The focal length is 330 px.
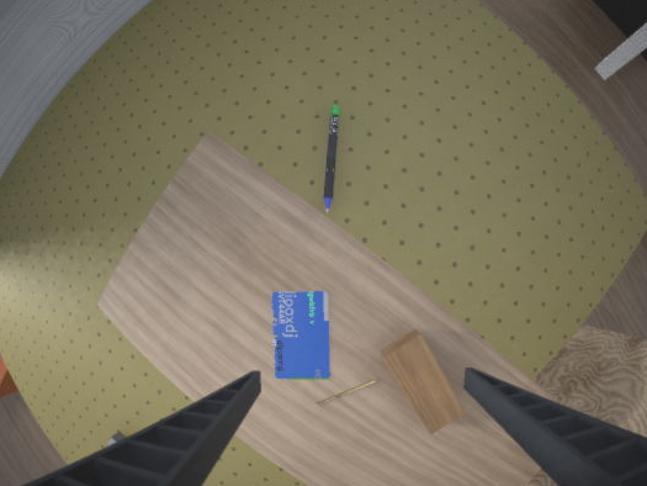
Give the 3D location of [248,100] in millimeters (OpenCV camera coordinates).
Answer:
(-81, -154, 333)

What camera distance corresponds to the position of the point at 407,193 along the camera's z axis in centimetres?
31.2

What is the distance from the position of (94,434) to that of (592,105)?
1.769 meters

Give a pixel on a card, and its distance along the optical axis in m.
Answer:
(301, 334), 0.308 m

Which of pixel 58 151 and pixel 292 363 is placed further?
pixel 58 151

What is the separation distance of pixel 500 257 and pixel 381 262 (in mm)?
123

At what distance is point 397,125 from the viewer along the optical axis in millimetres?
318

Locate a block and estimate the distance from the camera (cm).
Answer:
(423, 381), 27.0 cm

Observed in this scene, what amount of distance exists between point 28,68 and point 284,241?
0.452 meters

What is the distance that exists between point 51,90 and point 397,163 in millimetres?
516

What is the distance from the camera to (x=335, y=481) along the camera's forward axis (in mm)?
293

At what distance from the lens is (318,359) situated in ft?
0.999

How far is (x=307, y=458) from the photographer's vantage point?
0.297m

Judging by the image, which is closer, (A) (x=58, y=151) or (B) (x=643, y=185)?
(A) (x=58, y=151)

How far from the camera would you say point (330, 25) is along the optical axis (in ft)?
1.096

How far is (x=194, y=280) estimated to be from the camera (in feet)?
1.052

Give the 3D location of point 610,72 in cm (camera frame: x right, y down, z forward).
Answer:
(121.6, -76.3, 92.4)

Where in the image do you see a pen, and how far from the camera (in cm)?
(330,156), 31.1 cm

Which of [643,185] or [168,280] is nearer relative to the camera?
[168,280]

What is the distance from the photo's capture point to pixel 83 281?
33.3cm
